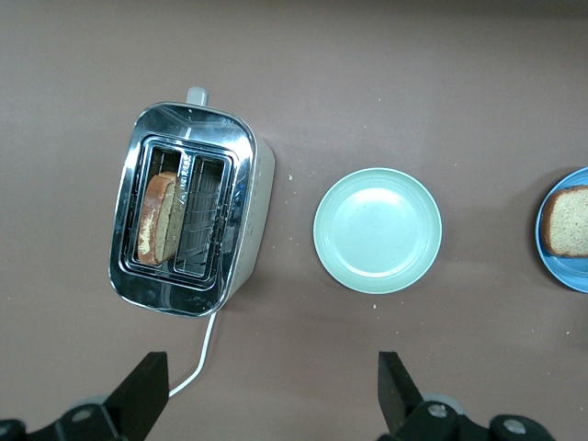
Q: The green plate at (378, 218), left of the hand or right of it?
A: right
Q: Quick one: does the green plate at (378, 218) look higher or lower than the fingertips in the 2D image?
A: higher
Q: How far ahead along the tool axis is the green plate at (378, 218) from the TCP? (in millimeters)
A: 414 mm
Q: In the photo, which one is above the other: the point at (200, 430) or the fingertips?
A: the fingertips
